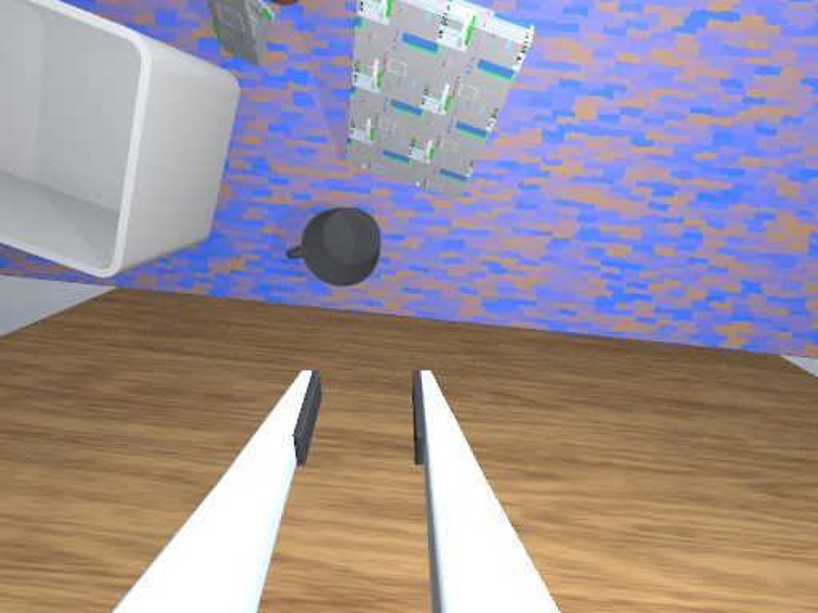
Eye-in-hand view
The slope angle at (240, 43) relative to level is 58°.
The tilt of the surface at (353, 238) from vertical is 90°.
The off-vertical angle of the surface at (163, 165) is 0°.
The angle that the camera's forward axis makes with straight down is 19°.
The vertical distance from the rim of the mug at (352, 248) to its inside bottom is 3.2 inches.
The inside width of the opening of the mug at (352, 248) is 3.8 inches.
